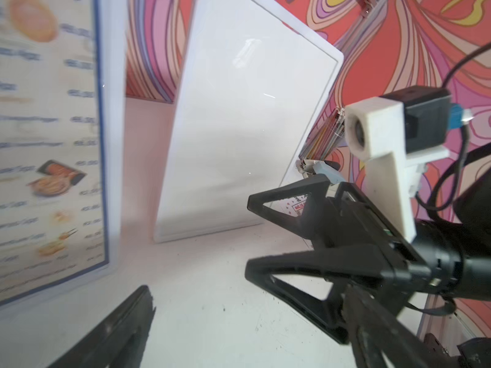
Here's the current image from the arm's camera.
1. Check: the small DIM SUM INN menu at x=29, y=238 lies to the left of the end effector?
Yes.
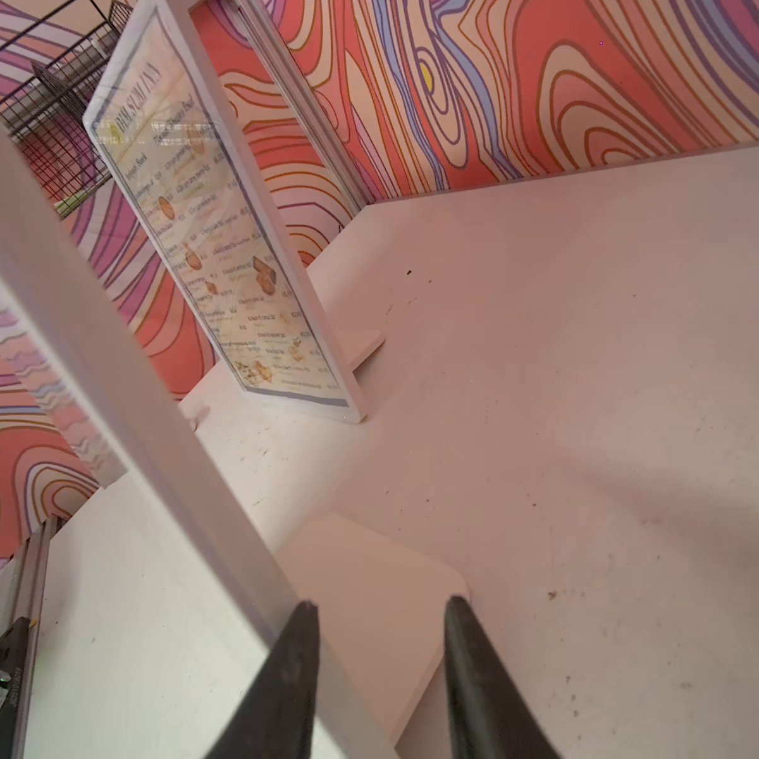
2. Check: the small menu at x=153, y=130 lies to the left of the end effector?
Yes.
